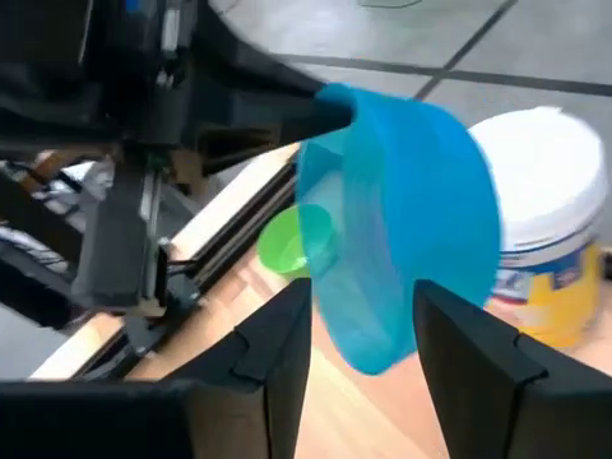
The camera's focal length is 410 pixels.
(1) Measure the straight-line distance from the surface at (x=466, y=63) to the yellow label at (x=568, y=306). [cm] No need to be exact.
Solution: 222cm.
(2) Compute the depth of the surface at (x=466, y=63) in camera coordinates. [cm] No need to be exact.
Solution: 220cm.
(3) The yellow label at (x=568, y=306) is how far from the camera (cm)? No need to be exact.
Solution: 32cm.
(4) distance camera the surface at (x=520, y=46)
[cm] No need to be exact.
Solution: 208cm.
(5) I'm wondering how far the surface at (x=548, y=89) is from the surface at (x=239, y=184). [cm] No need to be exact.
Solution: 166cm.
(6) Hey, which is nearer the camera, the surface at (x=457, y=415) or the surface at (x=548, y=89)?
Solution: The surface at (x=457, y=415).
